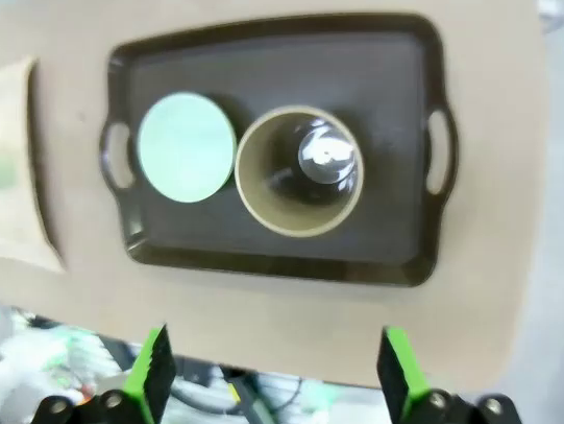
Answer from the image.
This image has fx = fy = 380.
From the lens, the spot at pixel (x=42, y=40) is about 0.462 m away.
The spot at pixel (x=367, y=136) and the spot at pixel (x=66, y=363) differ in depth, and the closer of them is the spot at pixel (x=367, y=136).
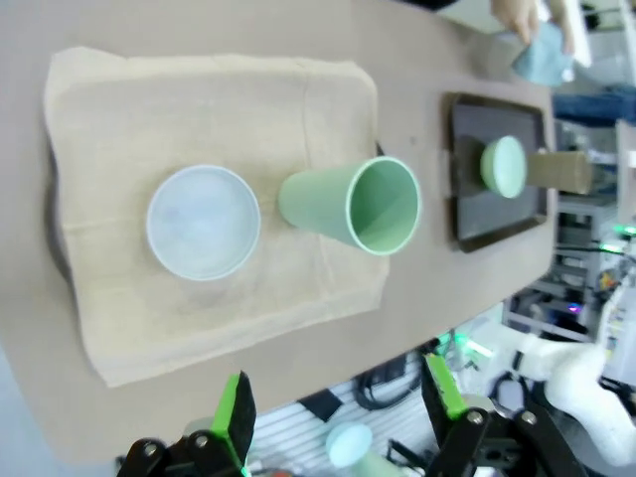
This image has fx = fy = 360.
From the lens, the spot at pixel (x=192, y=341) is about 0.419 m away.
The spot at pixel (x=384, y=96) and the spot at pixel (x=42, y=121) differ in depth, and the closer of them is the spot at pixel (x=42, y=121).
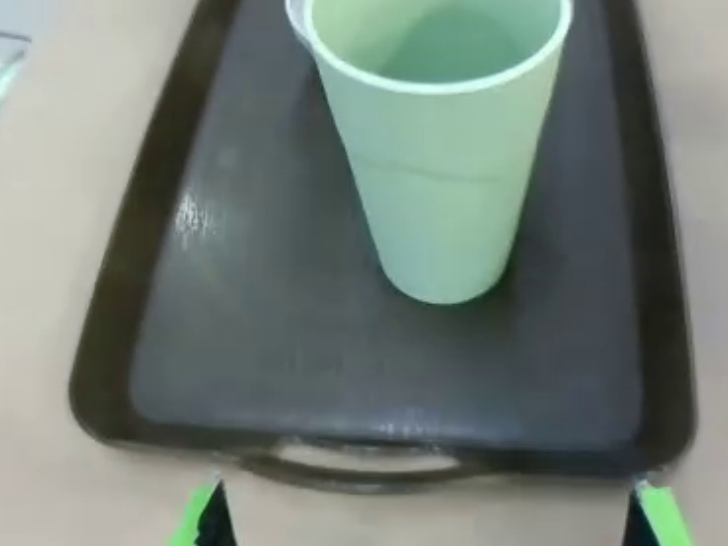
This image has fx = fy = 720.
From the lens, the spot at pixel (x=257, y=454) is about 0.318 m away.
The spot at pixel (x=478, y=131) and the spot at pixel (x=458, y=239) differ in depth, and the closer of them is the spot at pixel (x=478, y=131).
